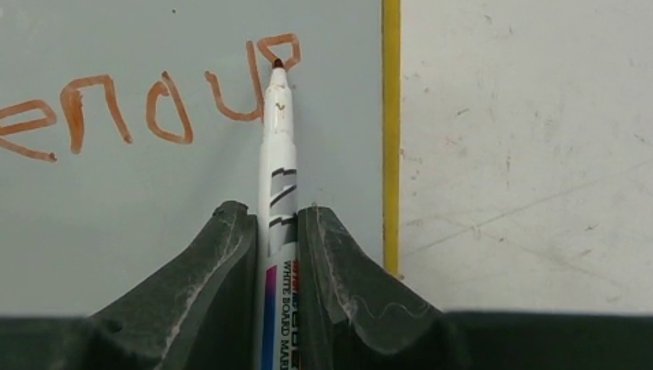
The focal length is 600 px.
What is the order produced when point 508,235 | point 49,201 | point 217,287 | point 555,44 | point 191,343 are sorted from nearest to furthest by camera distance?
point 191,343
point 217,287
point 49,201
point 508,235
point 555,44

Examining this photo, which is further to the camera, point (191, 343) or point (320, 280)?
point (320, 280)

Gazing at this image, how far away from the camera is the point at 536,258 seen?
0.314 metres

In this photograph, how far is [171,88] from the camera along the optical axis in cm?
16.9

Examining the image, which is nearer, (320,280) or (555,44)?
(320,280)

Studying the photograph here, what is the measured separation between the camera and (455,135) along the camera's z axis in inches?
13.64

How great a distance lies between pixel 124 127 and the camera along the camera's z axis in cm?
17.2

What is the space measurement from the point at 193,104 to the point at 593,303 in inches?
9.09

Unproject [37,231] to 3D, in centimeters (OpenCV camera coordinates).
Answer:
(-9.2, 1.5, 18.4)

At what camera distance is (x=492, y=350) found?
3.2 centimetres

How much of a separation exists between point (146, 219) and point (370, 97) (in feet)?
0.272

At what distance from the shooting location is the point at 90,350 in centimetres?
3.4

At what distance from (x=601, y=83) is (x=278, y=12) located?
0.279 m

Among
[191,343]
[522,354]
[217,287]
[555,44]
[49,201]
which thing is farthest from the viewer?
[555,44]

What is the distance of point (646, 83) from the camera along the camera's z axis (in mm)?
377

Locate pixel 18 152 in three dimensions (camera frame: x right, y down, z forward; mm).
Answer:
(-90, -9, 167)

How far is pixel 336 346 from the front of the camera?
0.066 meters

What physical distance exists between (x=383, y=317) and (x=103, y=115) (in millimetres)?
121

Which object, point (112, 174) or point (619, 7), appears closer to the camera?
point (112, 174)

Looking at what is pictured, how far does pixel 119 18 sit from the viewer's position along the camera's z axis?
0.155 metres

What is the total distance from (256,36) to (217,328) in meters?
0.110

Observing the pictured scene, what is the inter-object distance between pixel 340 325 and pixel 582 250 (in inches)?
10.96

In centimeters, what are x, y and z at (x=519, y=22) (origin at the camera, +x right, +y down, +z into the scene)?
(12.8, -10.8, 39.4)
